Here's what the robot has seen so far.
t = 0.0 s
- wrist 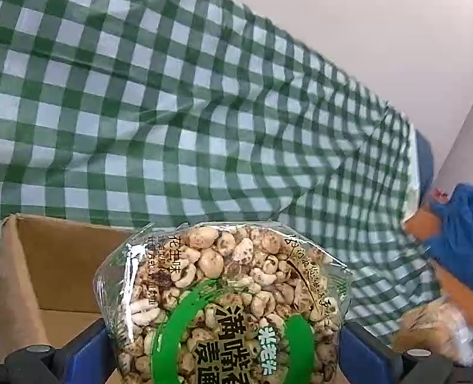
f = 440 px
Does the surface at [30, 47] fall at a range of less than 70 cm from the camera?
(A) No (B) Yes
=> B
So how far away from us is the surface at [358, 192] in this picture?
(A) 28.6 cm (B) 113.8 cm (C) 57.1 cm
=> B
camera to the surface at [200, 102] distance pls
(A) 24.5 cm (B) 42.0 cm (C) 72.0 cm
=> C
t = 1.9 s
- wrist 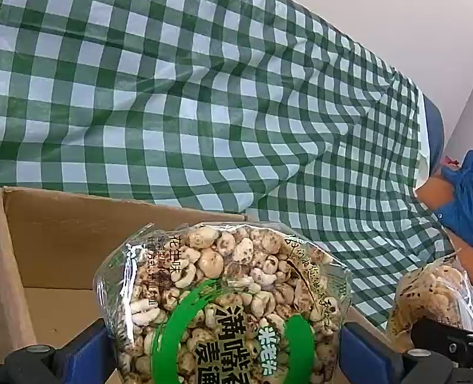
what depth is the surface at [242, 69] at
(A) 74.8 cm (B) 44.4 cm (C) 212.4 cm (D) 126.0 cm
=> A
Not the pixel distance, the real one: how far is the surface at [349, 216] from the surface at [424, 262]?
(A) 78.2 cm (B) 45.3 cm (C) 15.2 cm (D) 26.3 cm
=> D
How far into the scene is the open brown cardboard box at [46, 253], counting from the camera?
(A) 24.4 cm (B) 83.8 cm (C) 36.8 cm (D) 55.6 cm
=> C
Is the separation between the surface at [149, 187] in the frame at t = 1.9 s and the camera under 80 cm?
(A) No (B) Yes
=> B
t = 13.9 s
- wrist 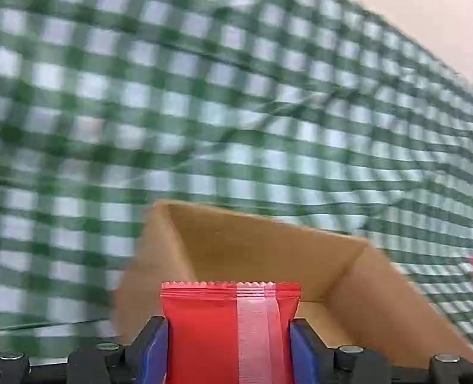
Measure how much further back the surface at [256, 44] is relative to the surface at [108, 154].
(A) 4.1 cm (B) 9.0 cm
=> B
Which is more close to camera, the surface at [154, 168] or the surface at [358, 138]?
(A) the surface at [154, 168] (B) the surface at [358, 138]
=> A
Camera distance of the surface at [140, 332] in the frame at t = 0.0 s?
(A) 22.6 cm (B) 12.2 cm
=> B
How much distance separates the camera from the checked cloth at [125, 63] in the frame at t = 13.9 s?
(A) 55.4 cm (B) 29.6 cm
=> A
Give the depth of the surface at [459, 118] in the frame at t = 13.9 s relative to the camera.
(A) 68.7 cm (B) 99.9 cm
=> B
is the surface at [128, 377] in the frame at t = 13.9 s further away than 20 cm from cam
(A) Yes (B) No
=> B
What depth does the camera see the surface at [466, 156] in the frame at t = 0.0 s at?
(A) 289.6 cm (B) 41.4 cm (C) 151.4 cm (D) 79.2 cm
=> A
